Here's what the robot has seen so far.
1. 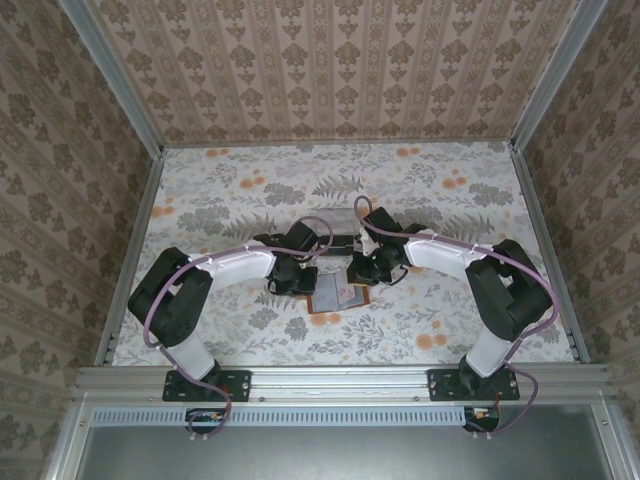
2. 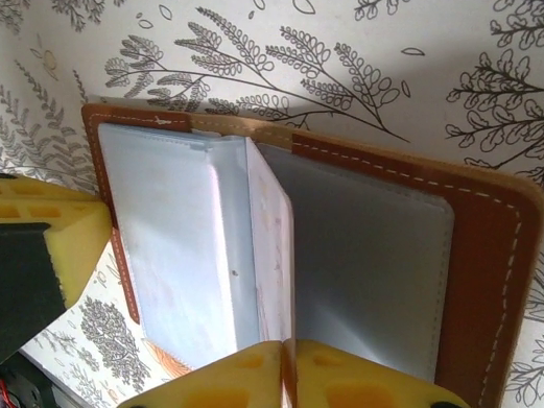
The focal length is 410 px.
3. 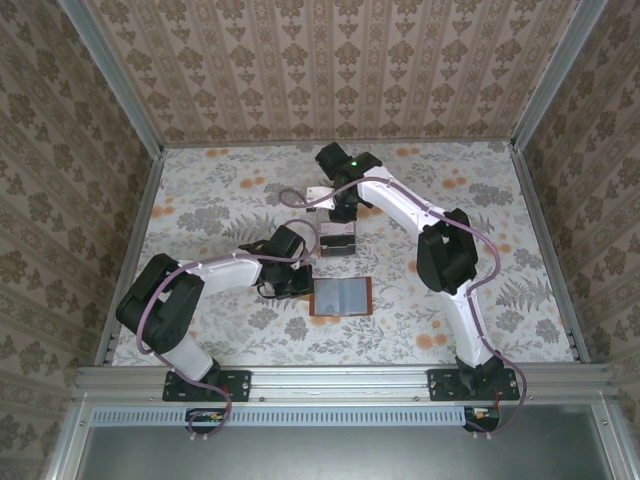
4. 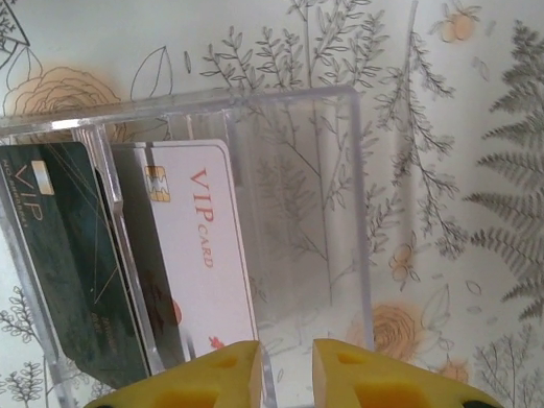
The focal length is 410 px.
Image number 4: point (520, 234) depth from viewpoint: 20.9 cm
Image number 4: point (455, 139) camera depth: 18.6 cm
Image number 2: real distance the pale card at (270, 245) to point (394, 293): 3.4 cm
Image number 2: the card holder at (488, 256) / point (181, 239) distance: 9.2 cm
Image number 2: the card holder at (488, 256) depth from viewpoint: 9.1 cm
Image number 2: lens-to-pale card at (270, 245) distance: 10.5 cm
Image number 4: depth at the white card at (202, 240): 12.2 cm
